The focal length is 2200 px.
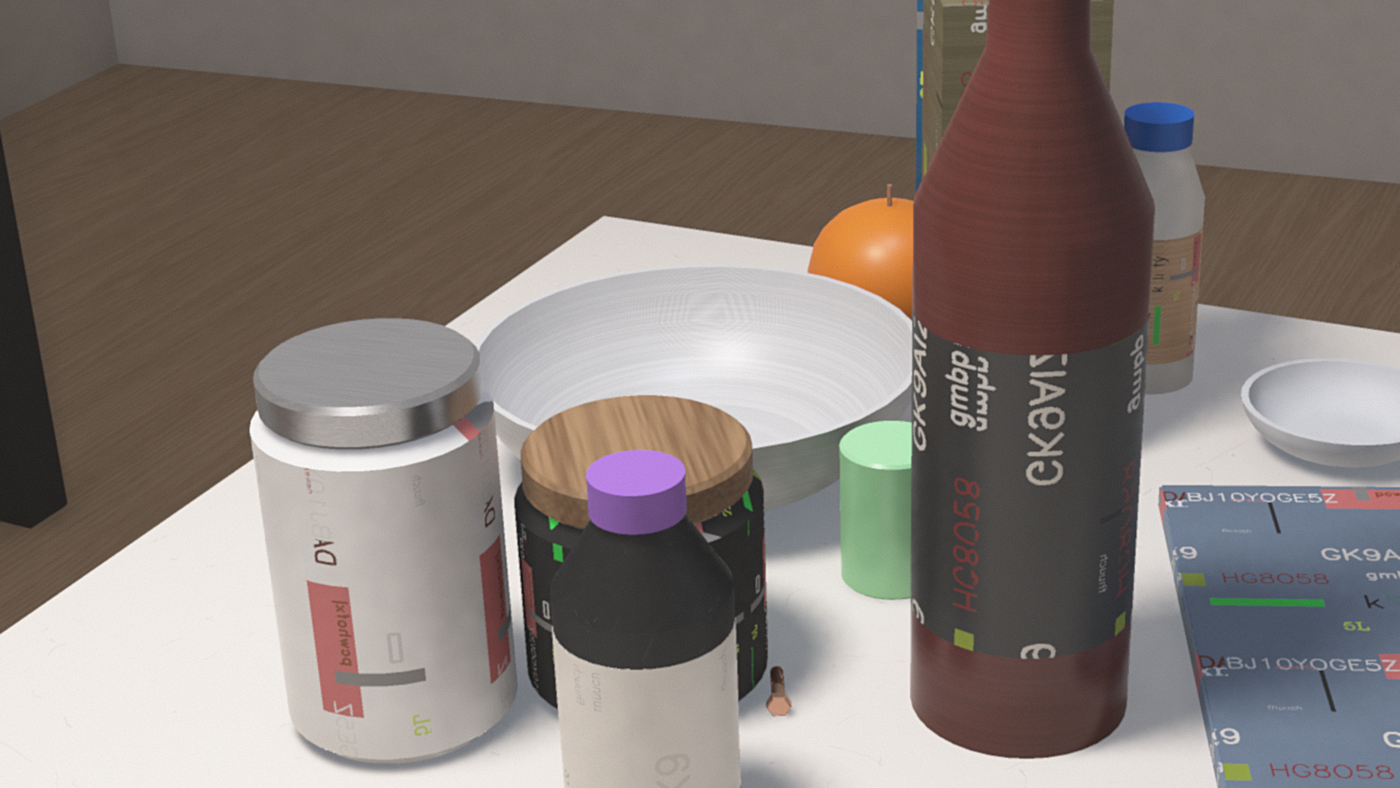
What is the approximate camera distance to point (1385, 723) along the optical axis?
73.8 cm

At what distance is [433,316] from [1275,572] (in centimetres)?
254.0

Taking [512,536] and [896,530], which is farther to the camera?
[512,536]

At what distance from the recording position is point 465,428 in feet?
2.353

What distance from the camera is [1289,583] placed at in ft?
2.699

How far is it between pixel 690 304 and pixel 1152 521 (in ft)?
0.783

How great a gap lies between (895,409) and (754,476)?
12.2cm

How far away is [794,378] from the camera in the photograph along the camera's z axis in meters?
0.983

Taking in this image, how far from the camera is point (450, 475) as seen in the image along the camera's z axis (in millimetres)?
712

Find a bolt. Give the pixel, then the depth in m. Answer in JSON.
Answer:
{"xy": [778, 694], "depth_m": 0.770}

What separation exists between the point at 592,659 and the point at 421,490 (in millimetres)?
87

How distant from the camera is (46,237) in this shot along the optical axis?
11.967 ft

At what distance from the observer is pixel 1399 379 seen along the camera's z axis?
0.956 m

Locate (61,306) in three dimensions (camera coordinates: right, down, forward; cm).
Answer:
(-98.1, -13.4, 337.5)

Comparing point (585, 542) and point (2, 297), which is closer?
point (585, 542)

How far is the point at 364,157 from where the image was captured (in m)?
3.957

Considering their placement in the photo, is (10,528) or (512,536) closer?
(512,536)

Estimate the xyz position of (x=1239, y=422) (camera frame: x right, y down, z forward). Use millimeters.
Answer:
(237, 13, 966)
